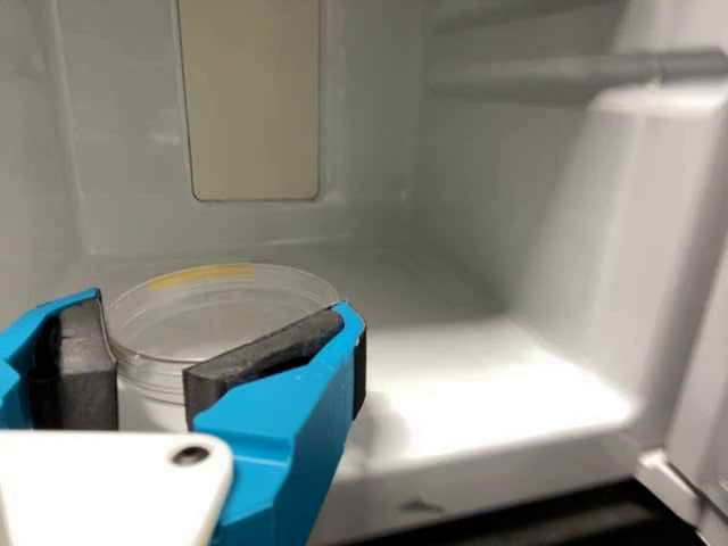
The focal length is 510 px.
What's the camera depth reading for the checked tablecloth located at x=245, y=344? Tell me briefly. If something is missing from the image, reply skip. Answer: skip
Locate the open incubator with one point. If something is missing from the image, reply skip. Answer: x=501, y=393
